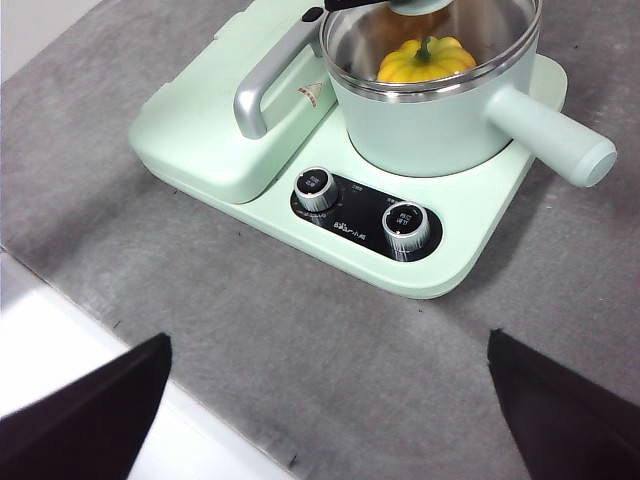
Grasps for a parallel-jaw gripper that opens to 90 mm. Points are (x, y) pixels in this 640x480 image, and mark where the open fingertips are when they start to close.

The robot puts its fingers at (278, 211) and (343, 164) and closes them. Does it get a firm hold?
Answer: No

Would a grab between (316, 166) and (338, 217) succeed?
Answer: Yes

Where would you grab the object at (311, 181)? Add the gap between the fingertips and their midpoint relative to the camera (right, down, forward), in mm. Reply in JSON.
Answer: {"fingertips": [[291, 180], [349, 205]], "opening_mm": 63, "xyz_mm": [-7, -39, 378]}

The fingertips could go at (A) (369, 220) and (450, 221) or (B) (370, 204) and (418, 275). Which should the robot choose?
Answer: A

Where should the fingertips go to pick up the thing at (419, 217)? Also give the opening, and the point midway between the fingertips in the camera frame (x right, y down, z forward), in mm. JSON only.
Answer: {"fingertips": [[371, 238], [443, 224]], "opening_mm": 54, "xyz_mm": [59, -6, 336]}

